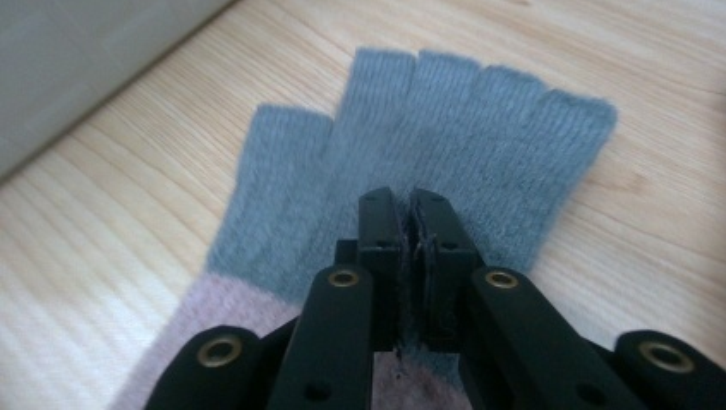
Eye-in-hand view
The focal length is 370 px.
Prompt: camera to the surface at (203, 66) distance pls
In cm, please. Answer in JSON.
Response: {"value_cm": 15.8}

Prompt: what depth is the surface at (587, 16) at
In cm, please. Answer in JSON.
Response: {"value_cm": 16.0}

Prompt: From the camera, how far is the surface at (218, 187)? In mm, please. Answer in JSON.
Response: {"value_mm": 133}

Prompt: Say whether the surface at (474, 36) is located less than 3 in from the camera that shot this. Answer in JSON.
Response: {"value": false}

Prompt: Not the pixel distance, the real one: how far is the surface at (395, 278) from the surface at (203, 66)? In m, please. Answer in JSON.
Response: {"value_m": 0.134}

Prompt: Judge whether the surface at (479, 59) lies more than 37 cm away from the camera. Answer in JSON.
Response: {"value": false}

